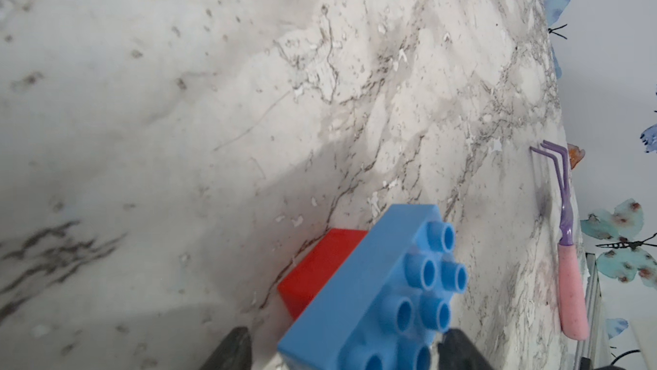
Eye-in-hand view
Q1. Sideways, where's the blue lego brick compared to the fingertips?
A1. Right 0.2 cm

